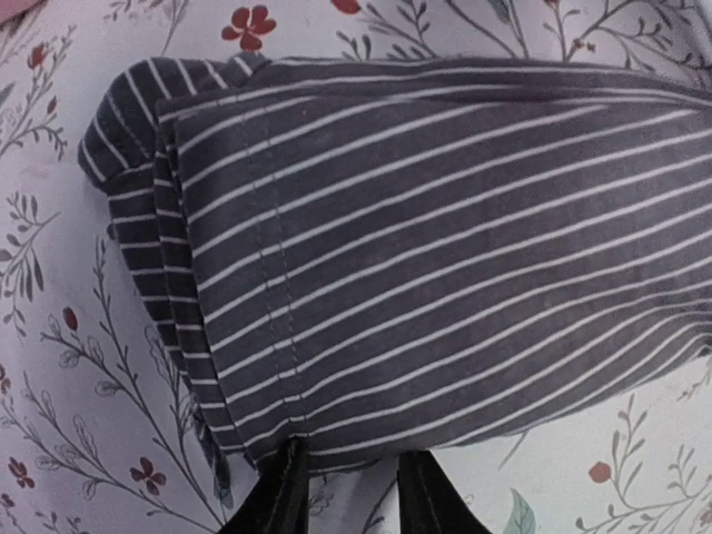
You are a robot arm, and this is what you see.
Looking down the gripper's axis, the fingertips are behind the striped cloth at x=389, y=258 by 2.0 centimeters.
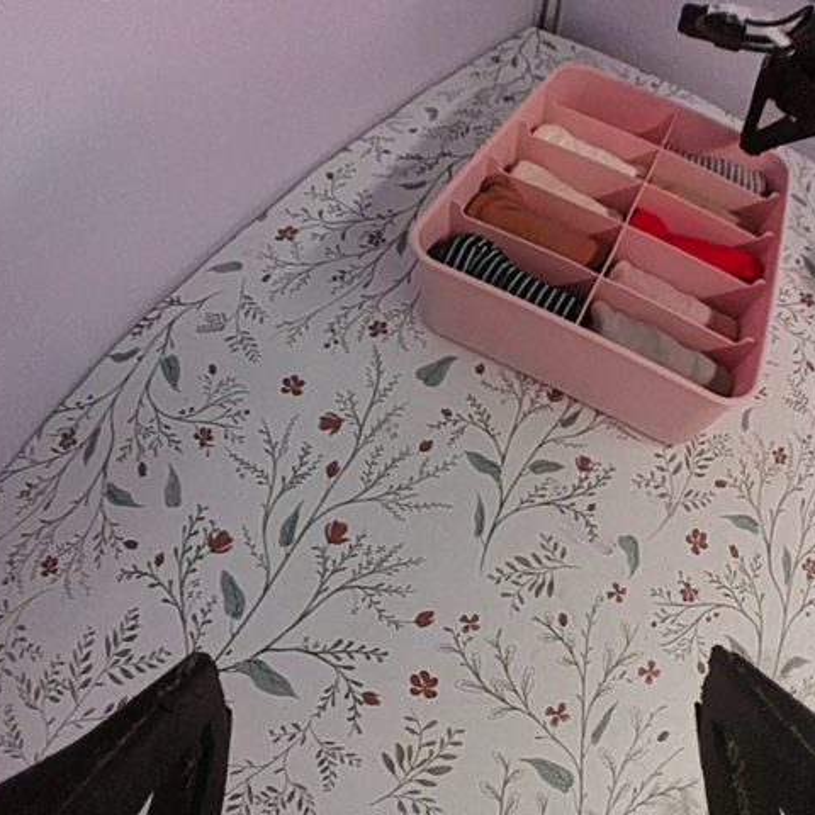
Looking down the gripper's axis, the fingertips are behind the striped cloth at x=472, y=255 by 31.0 centimeters.
